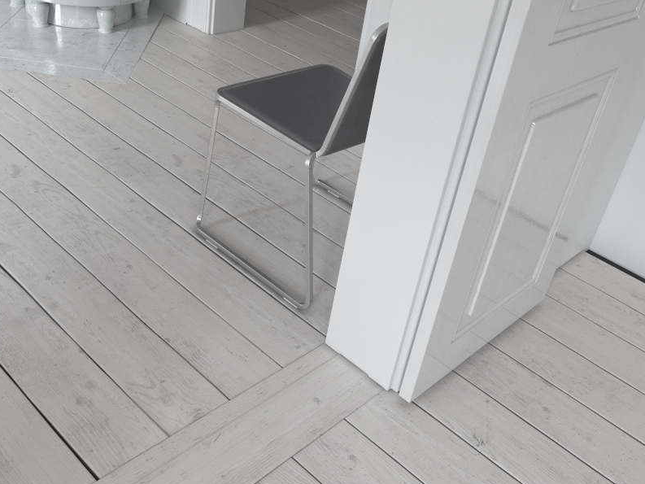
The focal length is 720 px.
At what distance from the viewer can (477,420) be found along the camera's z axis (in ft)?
5.72

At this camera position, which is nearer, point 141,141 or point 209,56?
point 141,141

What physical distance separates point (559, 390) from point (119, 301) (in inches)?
46.2

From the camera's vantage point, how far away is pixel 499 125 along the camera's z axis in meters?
1.34

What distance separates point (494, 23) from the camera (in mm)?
1283

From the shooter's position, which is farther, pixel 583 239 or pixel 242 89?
pixel 583 239

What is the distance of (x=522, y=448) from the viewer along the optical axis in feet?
5.56

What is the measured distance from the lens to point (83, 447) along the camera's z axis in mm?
1511

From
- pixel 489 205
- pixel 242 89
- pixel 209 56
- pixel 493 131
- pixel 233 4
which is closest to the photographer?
pixel 493 131

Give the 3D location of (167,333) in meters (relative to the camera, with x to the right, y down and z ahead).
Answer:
(-0.39, 0.23, 1.83)

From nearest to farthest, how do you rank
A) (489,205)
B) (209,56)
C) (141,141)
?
(489,205) < (141,141) < (209,56)

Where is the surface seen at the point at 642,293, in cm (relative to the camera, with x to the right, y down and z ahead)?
(102, 16, 231)

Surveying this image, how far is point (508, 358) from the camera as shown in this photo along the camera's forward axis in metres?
1.95

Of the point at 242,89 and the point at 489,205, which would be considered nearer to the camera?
the point at 489,205

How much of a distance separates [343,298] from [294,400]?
0.27 m

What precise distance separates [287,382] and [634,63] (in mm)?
1131

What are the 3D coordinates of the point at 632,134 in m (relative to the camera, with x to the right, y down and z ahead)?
(0.96, -0.33, 2.25)

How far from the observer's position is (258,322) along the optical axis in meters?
1.92

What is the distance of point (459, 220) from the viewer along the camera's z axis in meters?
1.45

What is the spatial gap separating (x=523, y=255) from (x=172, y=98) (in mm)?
1763

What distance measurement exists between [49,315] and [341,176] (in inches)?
47.5

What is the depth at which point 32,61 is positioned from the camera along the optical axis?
10.2ft

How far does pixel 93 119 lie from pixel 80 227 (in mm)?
761
